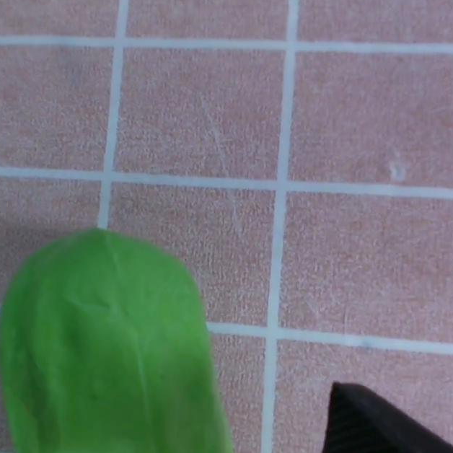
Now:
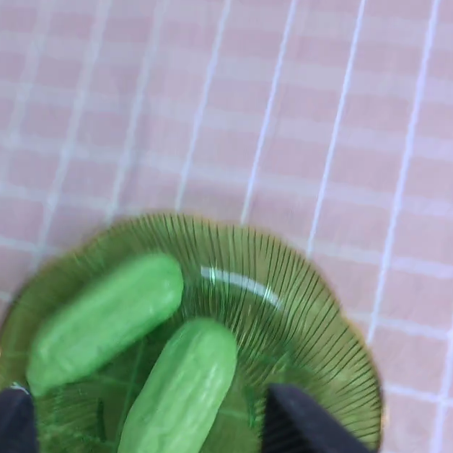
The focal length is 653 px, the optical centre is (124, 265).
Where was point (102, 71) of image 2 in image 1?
out of view
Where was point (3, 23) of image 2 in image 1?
out of view
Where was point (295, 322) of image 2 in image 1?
out of view
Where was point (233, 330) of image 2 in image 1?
out of view
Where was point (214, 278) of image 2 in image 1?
out of view
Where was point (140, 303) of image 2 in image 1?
out of view
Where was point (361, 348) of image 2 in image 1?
out of view
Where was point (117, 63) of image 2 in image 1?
out of view
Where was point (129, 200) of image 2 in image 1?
out of view
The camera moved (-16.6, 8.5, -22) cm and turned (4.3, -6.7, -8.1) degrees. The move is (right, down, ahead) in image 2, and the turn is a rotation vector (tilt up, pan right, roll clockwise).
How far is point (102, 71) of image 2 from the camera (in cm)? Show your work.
Match in image 1: out of view, so can't triangulate
Depth ≈ 45.4 cm
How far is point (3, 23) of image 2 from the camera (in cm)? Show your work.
Match in image 1: out of view, so can't triangulate
Depth ≈ 47.9 cm
